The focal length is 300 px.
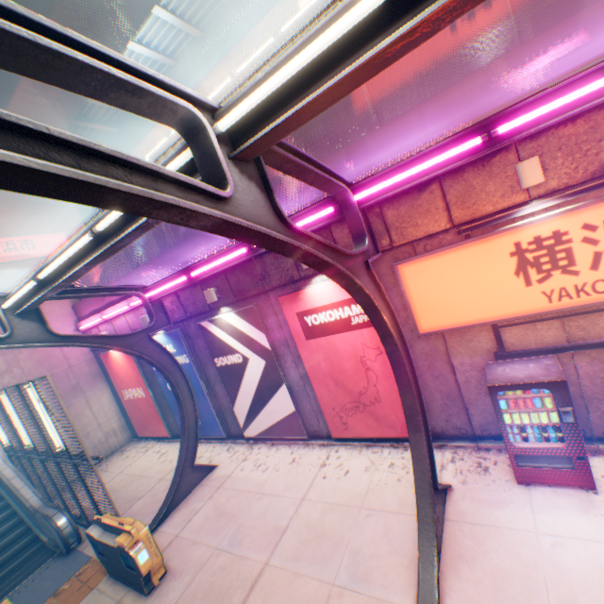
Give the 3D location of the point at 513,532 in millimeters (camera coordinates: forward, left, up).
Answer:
(4836, -3393, -3695)

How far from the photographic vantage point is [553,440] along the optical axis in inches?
206

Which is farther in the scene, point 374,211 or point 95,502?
point 95,502

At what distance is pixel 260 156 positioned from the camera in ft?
10.7

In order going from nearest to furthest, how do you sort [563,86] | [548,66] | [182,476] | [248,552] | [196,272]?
[563,86]
[548,66]
[248,552]
[196,272]
[182,476]

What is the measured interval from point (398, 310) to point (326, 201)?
2.90 m

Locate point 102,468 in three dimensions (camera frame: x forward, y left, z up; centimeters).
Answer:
(1307, 864, -721)

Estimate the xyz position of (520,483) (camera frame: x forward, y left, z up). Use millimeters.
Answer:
(5562, -4024, -3346)

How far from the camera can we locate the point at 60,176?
5.34 feet

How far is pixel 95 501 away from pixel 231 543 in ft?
14.1

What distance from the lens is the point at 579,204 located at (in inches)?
184

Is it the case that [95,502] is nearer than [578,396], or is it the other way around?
[578,396]

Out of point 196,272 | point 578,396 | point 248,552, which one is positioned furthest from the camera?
point 196,272

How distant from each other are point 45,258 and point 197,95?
51.0 feet

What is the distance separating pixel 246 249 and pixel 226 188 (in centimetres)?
425

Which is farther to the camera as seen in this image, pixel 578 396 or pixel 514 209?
pixel 578 396

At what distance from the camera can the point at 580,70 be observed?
445 cm

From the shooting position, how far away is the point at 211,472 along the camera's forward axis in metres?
9.67

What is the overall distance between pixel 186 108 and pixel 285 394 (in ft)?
25.8

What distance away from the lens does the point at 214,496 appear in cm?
844

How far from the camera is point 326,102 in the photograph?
252 cm

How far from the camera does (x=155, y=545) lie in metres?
6.39

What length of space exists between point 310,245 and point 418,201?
326 centimetres
